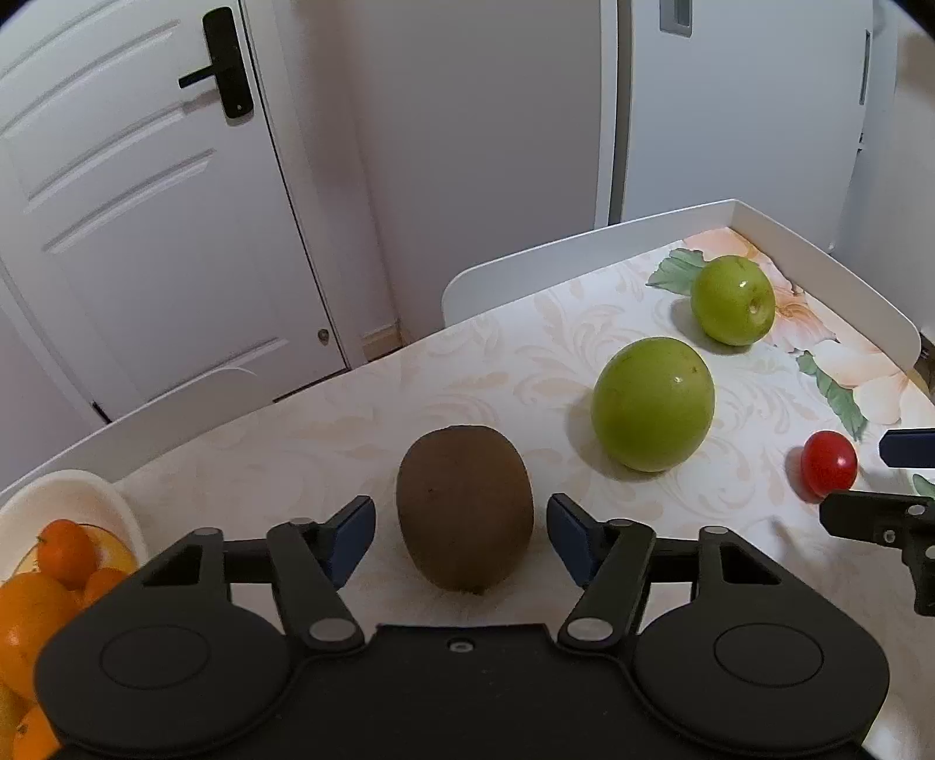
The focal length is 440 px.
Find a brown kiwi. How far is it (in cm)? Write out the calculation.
Location: (462, 484)
Edge pixels: (400, 522), (531, 496)
Span in pixels = sqrt((531 - 400)^2 + (522 - 496)^2) = 134 px
Physical span ≈ 4.7 cm
Distance = focal length * physical span / span in pixels = 440 * 4.7 / 134 = 15.4 cm
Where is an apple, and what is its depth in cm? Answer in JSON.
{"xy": [654, 394], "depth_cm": 14.9}
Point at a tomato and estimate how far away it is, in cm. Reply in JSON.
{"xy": [829, 458], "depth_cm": 14.3}
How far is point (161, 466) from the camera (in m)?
0.195
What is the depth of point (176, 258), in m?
0.837
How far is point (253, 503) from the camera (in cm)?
18.2
